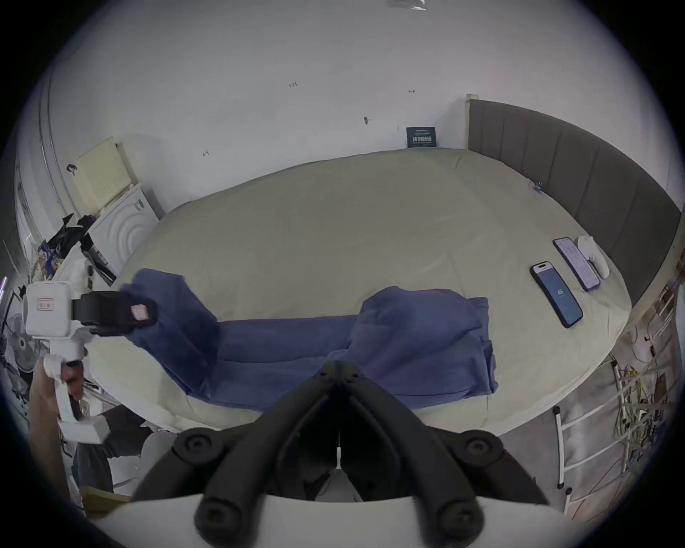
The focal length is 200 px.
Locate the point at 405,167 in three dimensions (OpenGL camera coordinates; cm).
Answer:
(25.4, 43.0, -71.7)

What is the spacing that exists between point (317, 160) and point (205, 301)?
3.200ft

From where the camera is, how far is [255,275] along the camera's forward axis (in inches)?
16.65

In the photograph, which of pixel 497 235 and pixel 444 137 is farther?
pixel 444 137

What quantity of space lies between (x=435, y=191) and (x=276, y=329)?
1.870ft

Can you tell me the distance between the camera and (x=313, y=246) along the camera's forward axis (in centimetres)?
45.4

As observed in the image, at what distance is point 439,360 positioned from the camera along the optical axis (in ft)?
0.661

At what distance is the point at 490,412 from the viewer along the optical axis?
0.179m

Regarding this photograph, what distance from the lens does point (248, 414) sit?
9.22 inches

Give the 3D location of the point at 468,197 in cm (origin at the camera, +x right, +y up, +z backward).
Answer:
(36.6, 22.3, -49.1)

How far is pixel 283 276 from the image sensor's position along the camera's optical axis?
1.330 feet

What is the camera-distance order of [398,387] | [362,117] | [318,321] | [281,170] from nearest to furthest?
1. [398,387]
2. [318,321]
3. [362,117]
4. [281,170]

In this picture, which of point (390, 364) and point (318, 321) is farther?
point (318, 321)

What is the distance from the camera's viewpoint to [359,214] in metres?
0.512

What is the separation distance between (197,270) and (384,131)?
3.635ft

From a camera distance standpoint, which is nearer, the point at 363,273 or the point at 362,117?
the point at 363,273

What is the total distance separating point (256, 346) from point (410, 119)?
4.095 ft

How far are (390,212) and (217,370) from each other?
20.21 inches

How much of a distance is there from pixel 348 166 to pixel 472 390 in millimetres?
918

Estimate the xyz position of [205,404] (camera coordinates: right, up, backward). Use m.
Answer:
(-0.236, -0.222, -0.248)

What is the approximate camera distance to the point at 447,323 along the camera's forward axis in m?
0.219

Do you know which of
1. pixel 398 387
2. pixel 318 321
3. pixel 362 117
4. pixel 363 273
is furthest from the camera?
pixel 362 117

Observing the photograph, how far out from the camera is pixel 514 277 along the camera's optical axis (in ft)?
0.980
